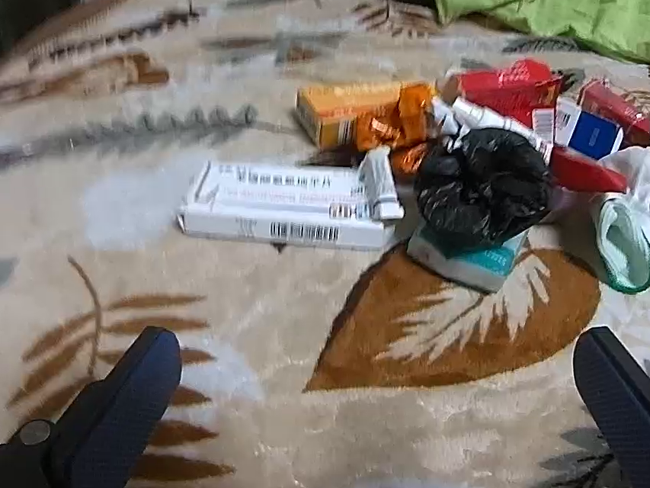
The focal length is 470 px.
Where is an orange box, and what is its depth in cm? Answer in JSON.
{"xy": [353, 114], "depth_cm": 32.8}
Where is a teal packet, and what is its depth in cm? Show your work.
Pixel: (474, 257)
Opposite edges: (407, 254), (514, 264)
Span in the image = sqrt((514 - 407)**2 + (264 - 254)**2) = 107 px
Real span ~ 5.8 cm
Distance from the camera = focal length * real span / span in the image = 470 * 5.8 / 107 = 25.5 cm
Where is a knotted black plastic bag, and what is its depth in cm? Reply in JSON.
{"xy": [481, 188], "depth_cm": 23.3}
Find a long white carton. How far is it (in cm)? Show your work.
Pixel: (281, 207)
Opposite edges: (184, 197), (401, 212)
Span in the image = sqrt((401 - 184)**2 + (212 - 197)**2) = 218 px
Real span ~ 12.3 cm
Distance from the camera = focal length * real span / span in the image = 470 * 12.3 / 218 = 26.5 cm
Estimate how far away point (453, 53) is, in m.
0.500
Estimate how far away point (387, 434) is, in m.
0.175
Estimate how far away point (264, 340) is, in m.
0.202
